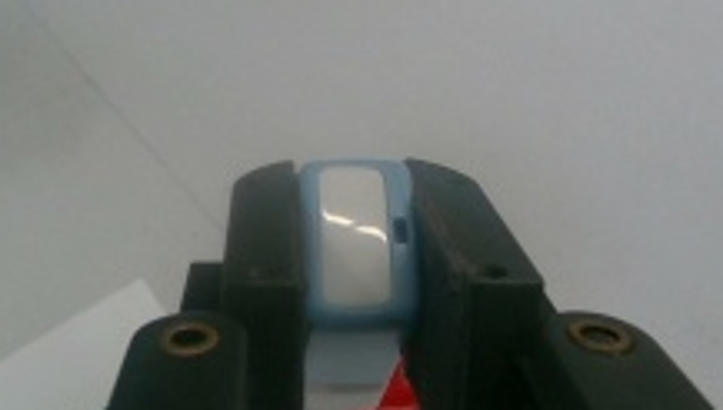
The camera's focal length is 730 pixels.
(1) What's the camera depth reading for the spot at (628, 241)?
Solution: about 0.240m
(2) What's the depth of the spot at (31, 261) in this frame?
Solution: about 0.228m
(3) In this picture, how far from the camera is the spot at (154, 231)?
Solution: about 0.237m
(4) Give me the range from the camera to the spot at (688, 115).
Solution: about 0.277m
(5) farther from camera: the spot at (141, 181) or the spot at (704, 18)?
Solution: the spot at (704, 18)
